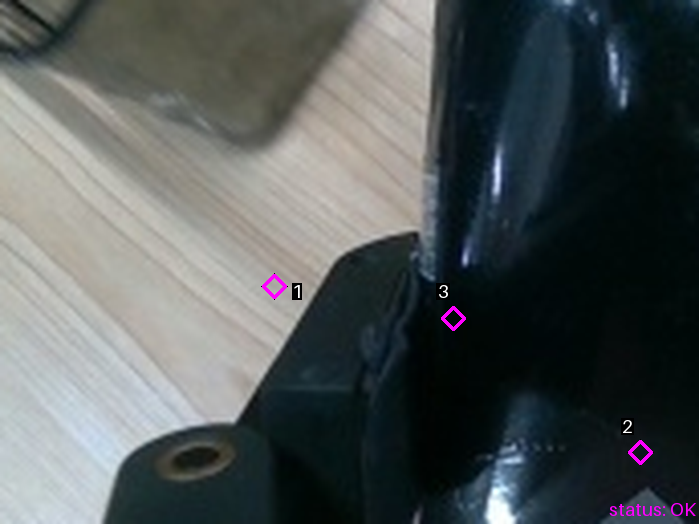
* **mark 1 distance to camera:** 9 inches
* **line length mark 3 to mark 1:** 6 inches
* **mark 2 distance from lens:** 3 inches
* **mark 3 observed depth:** 3 inches
